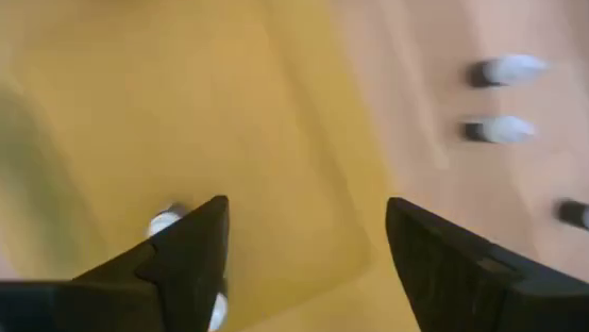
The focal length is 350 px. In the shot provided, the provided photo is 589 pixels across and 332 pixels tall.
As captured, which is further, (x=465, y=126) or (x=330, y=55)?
(x=465, y=126)

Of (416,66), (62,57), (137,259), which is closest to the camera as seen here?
(137,259)

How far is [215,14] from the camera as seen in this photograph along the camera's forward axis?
0.213 m

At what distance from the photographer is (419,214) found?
94 mm

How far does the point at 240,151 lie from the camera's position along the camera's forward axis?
22.6cm

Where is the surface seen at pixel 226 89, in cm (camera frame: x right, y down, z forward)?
(-4.4, -4.9, 21.9)

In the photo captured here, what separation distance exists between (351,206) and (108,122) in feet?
0.554

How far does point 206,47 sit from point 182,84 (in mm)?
28

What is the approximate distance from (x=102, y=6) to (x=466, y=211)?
0.922 ft

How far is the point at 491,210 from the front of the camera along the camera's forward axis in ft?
0.858

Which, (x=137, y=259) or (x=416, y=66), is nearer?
(x=137, y=259)

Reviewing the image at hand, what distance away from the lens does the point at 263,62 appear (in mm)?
221

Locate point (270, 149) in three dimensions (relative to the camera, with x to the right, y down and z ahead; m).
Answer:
(-0.016, -0.011, 0.229)

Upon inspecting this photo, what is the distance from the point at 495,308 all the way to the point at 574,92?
0.272m

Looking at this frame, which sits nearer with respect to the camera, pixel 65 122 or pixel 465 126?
pixel 65 122

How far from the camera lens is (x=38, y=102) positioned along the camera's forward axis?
20.1cm

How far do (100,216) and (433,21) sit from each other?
0.257 meters

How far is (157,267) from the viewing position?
0.063 metres

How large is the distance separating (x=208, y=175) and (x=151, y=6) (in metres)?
0.110

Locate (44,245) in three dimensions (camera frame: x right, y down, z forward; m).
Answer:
(-0.160, 0.051, 0.210)

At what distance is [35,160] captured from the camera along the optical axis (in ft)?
0.670

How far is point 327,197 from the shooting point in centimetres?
23.9

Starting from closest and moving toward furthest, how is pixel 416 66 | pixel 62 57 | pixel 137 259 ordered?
pixel 137 259 < pixel 62 57 < pixel 416 66
